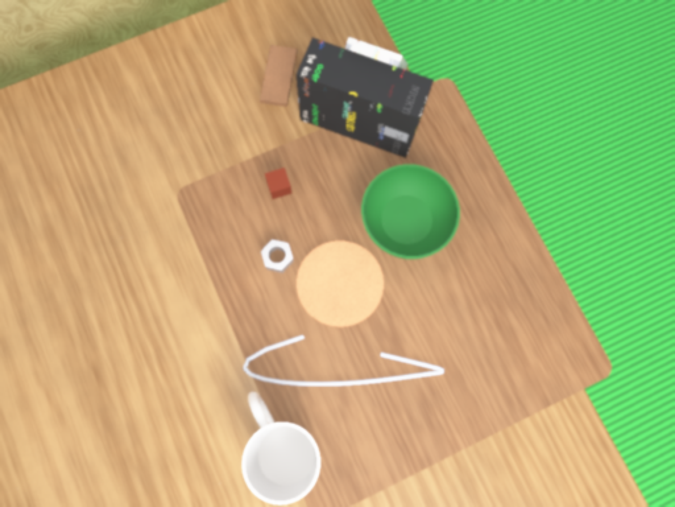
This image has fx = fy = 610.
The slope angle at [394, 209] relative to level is 0 degrees.
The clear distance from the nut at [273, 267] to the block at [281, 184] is 5.4 centimetres.
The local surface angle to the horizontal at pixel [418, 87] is 0 degrees.
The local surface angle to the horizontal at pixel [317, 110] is 90 degrees.
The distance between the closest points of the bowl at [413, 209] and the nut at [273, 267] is 8.9 centimetres.
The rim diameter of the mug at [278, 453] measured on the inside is 6.9 centimetres.
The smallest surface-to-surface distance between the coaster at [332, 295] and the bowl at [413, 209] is 1.7 centimetres.
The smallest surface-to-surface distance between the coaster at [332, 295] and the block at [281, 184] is 7.4 centimetres.
